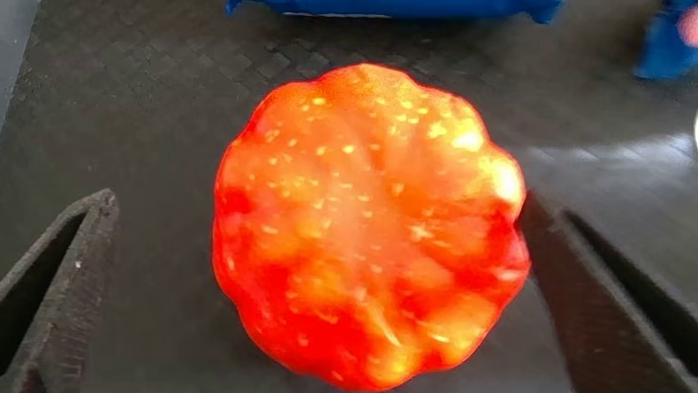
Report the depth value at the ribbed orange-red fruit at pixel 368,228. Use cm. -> Somewhere near 13 centimetres.
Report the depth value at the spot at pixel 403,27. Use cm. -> Somewhere near 24 centimetres.
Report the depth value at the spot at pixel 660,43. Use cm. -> Somewhere near 23 centimetres.
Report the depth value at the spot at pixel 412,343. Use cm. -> Somewhere near 13 centimetres.
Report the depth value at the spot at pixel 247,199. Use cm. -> Somewhere near 13 centimetres.
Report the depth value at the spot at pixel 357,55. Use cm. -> Somewhere near 24 centimetres.
